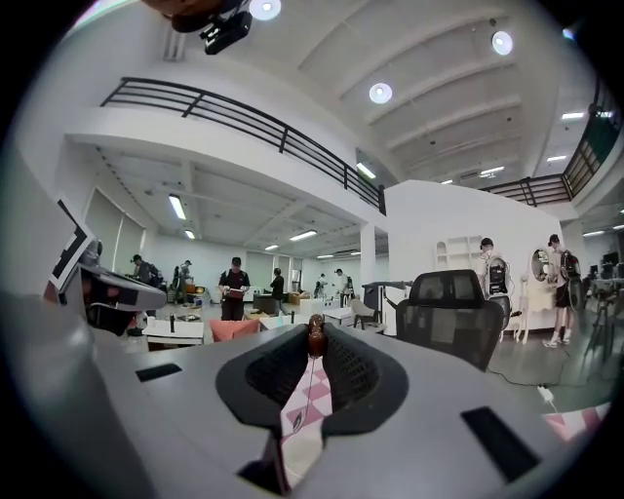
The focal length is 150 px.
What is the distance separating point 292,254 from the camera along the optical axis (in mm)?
7280

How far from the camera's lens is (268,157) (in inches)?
70.73

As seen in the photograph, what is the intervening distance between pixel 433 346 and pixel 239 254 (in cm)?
732.3

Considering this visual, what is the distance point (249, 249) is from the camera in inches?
266.70

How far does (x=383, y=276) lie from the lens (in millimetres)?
6244

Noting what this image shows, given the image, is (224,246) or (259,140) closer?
(259,140)

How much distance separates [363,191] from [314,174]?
1849 mm

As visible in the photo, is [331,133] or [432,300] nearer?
[432,300]

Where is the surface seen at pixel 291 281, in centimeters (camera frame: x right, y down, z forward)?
(-130.9, 149.4, 727.3)

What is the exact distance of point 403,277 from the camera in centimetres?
333.1

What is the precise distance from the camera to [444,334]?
0.503 metres

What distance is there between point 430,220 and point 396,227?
2.984 feet

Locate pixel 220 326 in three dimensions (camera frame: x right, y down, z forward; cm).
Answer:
(-121.7, 95.5, 155.5)

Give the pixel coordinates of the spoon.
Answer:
(316, 334)

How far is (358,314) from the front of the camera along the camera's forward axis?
6.743 feet

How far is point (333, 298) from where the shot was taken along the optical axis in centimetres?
576.5

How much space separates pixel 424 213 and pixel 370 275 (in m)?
2.124

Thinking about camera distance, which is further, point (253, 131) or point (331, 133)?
point (331, 133)
